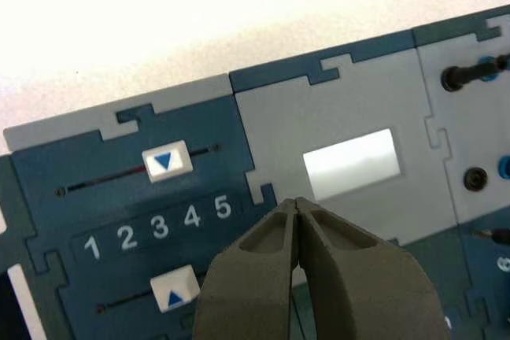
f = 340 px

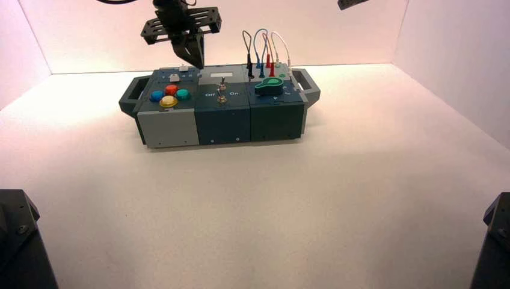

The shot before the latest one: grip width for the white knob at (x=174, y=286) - 0.02 meters
